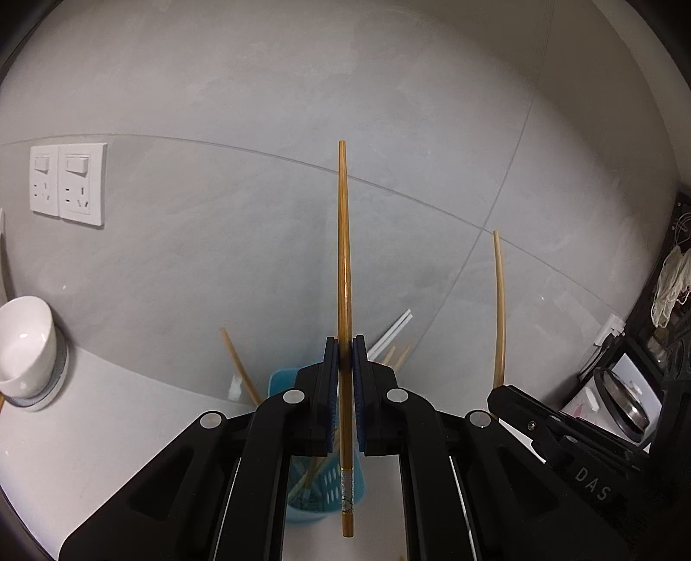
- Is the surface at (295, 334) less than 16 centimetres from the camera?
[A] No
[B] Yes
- A
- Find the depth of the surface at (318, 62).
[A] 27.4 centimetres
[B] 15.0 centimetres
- B
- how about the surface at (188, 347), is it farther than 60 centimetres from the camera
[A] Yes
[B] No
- B
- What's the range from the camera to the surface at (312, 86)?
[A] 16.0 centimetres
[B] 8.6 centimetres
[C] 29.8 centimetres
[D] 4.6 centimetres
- A
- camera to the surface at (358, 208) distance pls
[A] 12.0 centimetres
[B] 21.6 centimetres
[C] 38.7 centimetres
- B
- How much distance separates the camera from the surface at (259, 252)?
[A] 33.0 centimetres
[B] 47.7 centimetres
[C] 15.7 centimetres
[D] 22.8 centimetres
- D
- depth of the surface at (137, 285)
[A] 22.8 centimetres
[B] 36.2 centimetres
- A
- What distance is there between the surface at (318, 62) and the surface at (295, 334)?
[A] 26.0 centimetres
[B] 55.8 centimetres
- A
